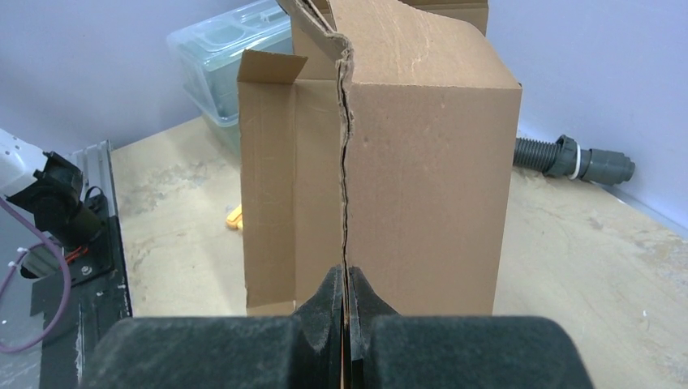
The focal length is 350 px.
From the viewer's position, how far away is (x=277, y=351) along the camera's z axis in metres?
0.03

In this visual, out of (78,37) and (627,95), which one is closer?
(627,95)

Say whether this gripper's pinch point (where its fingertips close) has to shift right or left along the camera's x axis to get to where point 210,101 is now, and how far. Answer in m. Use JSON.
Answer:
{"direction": "left", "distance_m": 0.235}

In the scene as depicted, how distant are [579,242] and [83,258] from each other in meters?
0.76

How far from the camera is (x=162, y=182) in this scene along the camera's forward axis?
2.250 ft

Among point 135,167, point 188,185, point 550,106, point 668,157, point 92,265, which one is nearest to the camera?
point 668,157

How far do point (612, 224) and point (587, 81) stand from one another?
8.79 inches

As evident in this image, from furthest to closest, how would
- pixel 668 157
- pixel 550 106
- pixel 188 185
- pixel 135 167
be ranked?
pixel 135 167, pixel 188 185, pixel 550 106, pixel 668 157

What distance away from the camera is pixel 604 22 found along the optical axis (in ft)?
1.61

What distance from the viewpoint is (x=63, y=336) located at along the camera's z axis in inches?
18.69

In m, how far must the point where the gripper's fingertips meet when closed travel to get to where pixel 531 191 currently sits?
0.51

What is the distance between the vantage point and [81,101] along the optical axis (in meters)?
0.72

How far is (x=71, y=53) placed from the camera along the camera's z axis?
665 millimetres

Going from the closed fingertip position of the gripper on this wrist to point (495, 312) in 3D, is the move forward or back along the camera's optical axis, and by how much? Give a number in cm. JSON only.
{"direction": "forward", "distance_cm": 29.5}

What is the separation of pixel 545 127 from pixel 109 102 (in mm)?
885

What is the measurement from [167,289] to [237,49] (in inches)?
15.32

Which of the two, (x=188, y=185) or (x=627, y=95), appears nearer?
(x=627, y=95)

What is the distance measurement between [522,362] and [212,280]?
1.791 ft

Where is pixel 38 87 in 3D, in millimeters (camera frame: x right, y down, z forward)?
(-605, -217, 674)

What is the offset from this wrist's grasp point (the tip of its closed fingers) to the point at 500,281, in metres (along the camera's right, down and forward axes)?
(0.202, 0.084, 0.320)

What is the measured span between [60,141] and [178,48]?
14.76 inches

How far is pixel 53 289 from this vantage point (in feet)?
1.74

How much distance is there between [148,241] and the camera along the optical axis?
0.59 metres

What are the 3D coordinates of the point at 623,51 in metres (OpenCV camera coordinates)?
(0.380, -0.206, 0.485)

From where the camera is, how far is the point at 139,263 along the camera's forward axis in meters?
0.56

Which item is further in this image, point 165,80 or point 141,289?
point 165,80

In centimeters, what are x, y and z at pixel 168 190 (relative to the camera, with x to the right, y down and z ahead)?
(-34.8, -1.8, 66.8)
